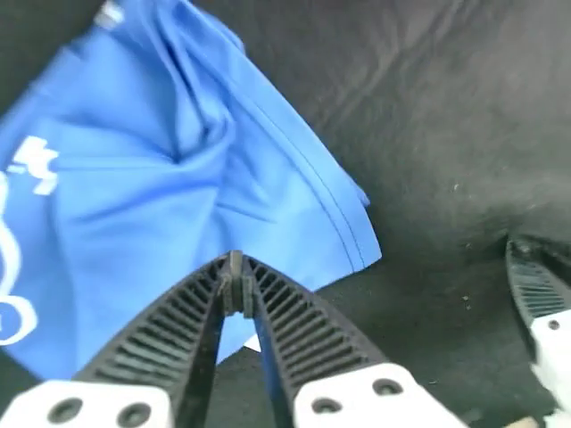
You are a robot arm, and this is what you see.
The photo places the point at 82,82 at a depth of 196 mm.
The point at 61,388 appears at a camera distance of 74 mm.
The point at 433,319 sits 203 mm from the camera.
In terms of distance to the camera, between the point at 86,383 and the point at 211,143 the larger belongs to the point at 211,143.
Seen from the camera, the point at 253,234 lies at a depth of 193 mm.
